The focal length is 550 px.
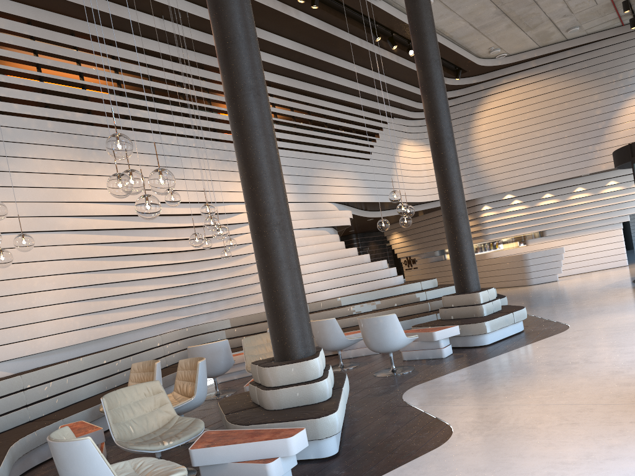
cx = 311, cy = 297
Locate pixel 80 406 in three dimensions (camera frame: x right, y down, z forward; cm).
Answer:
(-274, 130, 649)

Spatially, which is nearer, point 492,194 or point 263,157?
point 263,157

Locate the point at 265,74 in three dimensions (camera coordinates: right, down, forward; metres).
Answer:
(-0.87, -4.26, 10.44)

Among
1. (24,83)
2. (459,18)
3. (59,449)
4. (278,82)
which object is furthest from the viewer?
(459,18)

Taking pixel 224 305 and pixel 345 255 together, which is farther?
pixel 345 255

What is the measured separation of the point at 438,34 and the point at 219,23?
8988 mm

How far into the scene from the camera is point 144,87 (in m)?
8.35

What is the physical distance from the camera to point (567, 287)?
13.1 meters

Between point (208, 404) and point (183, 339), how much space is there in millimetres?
2467

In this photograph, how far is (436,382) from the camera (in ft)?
19.4

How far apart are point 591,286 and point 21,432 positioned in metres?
11.7

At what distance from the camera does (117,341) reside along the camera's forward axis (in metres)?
7.83

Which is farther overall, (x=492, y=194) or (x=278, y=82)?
(x=492, y=194)

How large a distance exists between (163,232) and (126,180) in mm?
4970

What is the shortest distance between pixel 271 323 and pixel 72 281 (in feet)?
11.6

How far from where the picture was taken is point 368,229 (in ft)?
67.4

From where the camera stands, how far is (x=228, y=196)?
30.5 feet

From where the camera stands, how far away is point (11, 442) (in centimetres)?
513

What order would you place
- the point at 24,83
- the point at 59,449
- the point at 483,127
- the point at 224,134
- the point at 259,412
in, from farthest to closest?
the point at 483,127 → the point at 224,134 → the point at 24,83 → the point at 259,412 → the point at 59,449

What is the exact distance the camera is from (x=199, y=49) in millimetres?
9030

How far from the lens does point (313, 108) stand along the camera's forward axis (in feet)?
38.8

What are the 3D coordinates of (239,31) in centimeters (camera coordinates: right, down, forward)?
(-60, -222, 456)

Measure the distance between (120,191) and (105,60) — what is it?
17.1 feet
